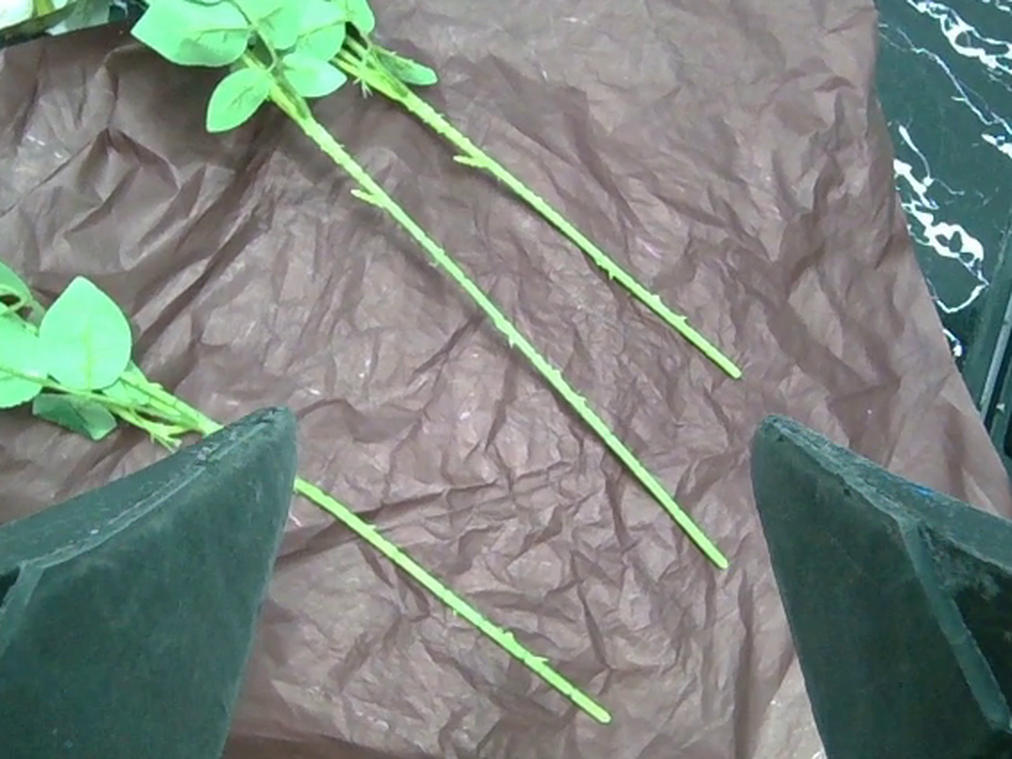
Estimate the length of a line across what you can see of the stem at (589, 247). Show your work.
Physical size ≈ 25.7 cm
Edges: (342, 52), (735, 363)
Size in pixels = sqrt((735 - 342)^2 + (363 - 52)^2) = 501 px
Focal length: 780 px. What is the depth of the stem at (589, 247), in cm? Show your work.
Depth = focal length * physical size / size in pixels = 780 * 25.7 / 501 = 40.0 cm
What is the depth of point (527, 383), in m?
0.38
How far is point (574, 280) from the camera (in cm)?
40.0
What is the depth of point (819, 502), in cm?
11.5
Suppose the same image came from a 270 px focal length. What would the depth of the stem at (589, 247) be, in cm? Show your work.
Depth = focal length * physical size / size in pixels = 270 * 25.7 / 501 = 13.9 cm
